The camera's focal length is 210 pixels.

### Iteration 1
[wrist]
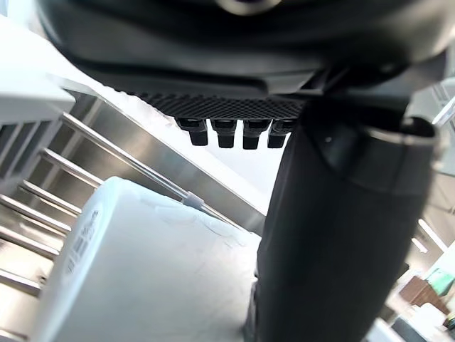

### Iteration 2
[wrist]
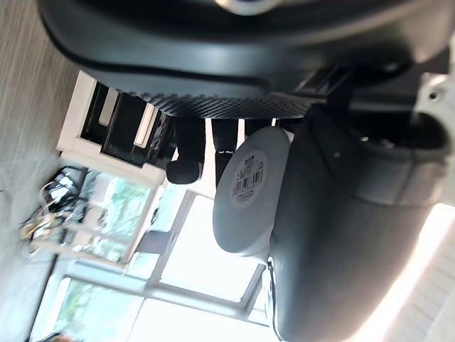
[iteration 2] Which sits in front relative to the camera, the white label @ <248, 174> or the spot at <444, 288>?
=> white label @ <248, 174>
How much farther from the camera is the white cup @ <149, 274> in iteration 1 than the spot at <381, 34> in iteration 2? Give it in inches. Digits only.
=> 1.6
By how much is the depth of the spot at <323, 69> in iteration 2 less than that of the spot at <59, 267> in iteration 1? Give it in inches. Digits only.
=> 1.6
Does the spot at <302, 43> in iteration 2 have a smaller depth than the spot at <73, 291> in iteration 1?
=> yes
